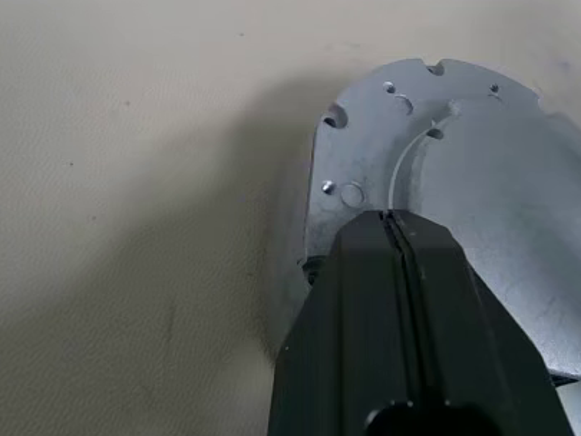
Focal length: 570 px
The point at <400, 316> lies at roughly 6.6cm from the camera.
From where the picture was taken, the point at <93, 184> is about 12.4cm away.
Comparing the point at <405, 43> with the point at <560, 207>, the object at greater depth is the point at <405, 43>.
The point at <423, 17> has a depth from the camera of 18.1cm.
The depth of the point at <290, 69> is 15.3cm.
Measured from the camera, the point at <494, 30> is 19.2cm away.
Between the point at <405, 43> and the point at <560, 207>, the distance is 8.2cm.
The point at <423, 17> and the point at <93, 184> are 11.9cm apart.
